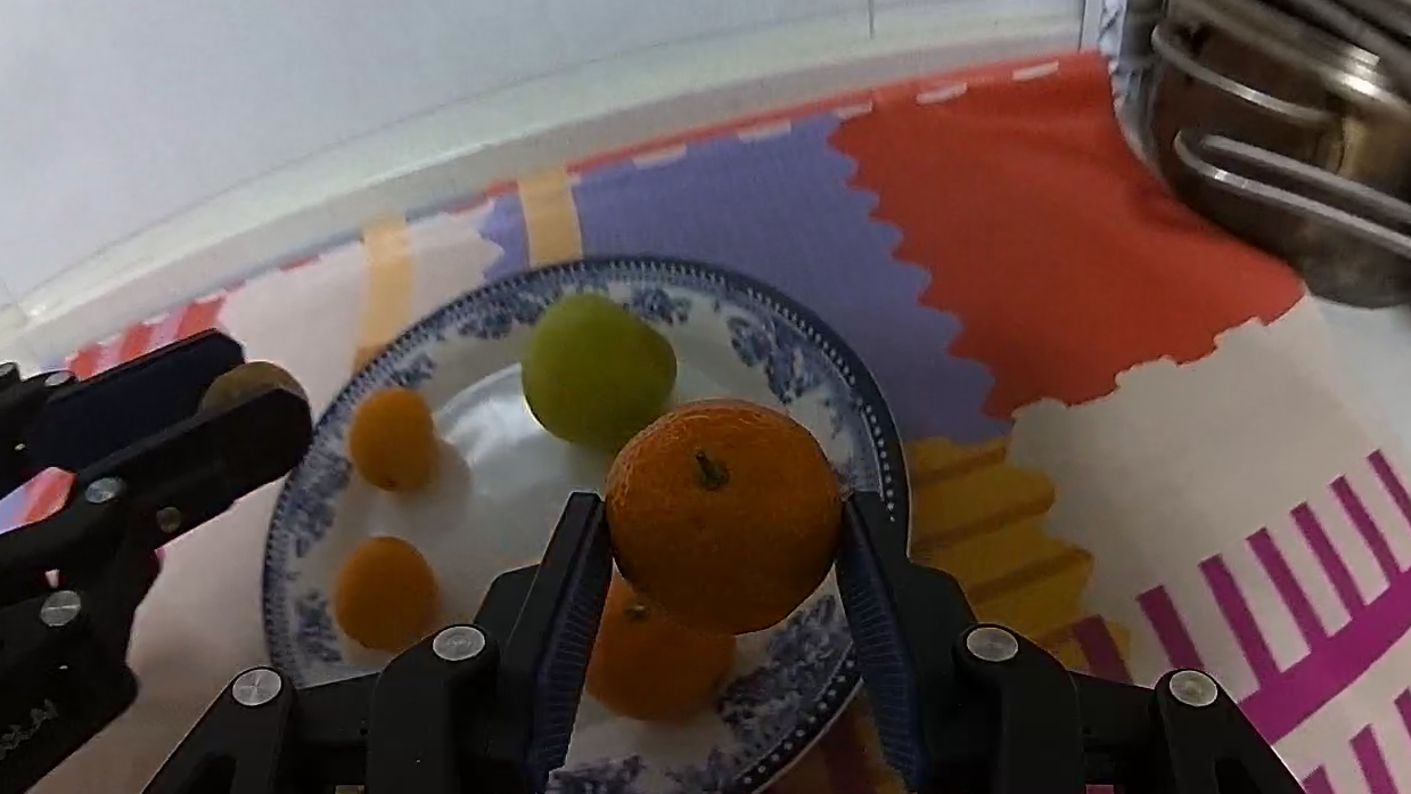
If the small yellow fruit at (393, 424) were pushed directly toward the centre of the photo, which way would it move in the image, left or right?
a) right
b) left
a)
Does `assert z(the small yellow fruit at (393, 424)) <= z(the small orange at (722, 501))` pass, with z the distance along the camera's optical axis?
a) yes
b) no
b)
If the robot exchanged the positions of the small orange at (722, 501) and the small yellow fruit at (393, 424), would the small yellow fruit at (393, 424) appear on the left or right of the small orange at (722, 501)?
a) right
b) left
a)
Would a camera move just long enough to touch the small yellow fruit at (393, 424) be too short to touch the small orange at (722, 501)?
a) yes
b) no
b)
